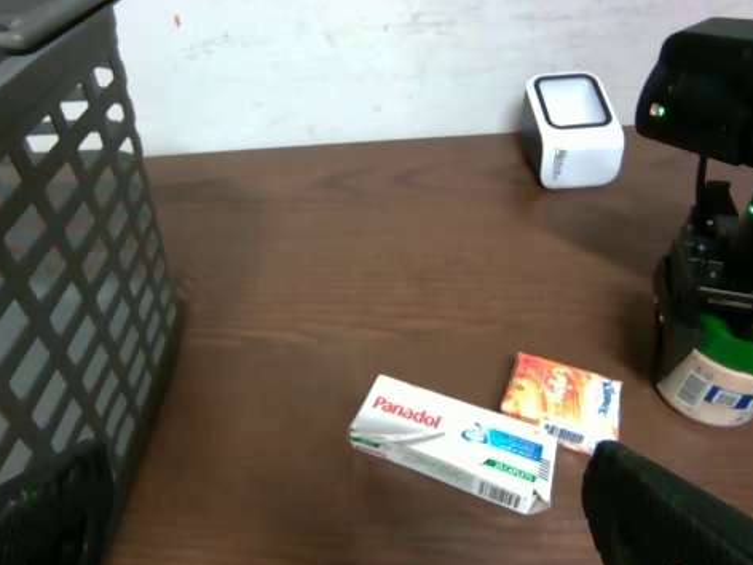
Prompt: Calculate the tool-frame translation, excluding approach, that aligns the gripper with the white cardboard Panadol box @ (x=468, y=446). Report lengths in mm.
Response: Shift 78 mm right and 166 mm down.

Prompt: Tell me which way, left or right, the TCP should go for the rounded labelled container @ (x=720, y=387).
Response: Hmm, right.

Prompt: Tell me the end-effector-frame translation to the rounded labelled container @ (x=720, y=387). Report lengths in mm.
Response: Move 236 mm right, 128 mm down and 193 mm forward.

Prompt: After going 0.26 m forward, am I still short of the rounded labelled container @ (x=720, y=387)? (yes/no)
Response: No.

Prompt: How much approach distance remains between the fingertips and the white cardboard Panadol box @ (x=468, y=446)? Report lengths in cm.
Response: Something like 18.1 cm.

